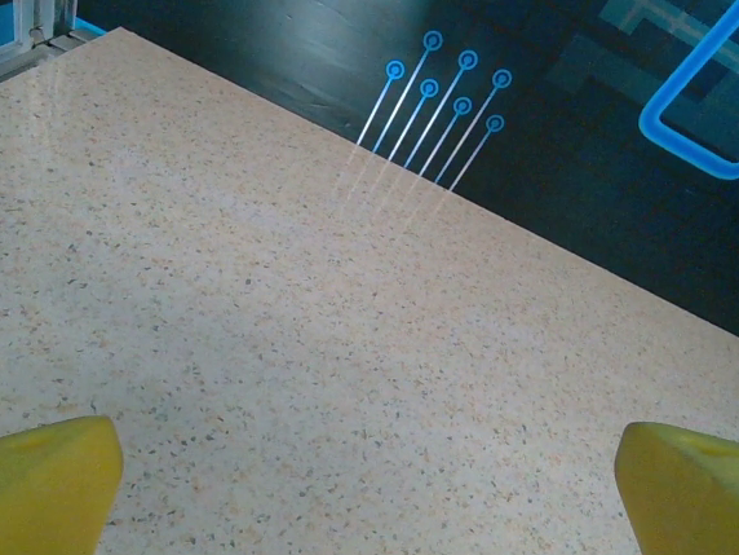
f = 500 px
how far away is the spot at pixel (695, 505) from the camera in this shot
Around 0.074m.

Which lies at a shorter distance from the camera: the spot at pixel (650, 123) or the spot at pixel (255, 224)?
It's the spot at pixel (255, 224).

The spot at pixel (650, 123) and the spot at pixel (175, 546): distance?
0.507m or so.

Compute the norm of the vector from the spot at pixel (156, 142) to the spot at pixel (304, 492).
Somewhere around 0.280m.

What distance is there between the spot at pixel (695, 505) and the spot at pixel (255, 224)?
Approximately 0.330m.

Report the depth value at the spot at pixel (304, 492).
About 0.252m.

